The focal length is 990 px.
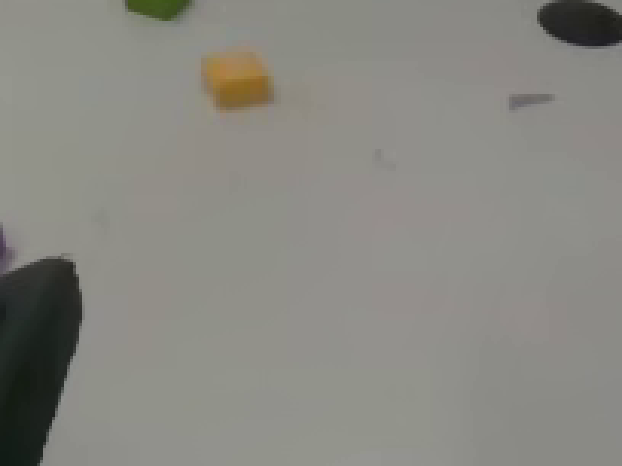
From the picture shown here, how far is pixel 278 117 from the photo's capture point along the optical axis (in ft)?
1.796

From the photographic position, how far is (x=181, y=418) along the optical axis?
385mm

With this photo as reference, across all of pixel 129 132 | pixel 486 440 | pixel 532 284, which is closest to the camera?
pixel 486 440

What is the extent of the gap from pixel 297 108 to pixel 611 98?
18.3 cm

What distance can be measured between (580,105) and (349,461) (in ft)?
0.955

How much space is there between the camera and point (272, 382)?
1.320 ft

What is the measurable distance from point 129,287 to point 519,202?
0.198 m

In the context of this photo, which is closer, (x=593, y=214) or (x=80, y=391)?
(x=80, y=391)

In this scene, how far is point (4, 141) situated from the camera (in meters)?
0.523

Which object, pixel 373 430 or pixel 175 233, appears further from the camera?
pixel 175 233

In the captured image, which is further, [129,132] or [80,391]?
[129,132]

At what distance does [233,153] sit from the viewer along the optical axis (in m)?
0.521

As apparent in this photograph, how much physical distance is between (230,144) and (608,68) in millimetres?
238

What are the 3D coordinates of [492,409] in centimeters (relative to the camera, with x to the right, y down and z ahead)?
(7.4, 7.2, 39.4)

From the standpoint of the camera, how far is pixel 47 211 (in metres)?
0.481

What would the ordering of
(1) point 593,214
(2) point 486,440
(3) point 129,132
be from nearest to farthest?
(2) point 486,440 < (1) point 593,214 < (3) point 129,132

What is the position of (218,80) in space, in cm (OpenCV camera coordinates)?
(-4.9, -8.0, 54.7)

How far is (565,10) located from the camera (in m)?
0.652

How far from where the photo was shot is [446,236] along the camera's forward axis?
478mm

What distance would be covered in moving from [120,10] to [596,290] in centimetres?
34.5

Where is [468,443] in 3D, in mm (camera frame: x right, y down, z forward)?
(62, 82, 379)

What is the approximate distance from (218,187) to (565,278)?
0.175 meters

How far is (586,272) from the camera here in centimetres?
46.1
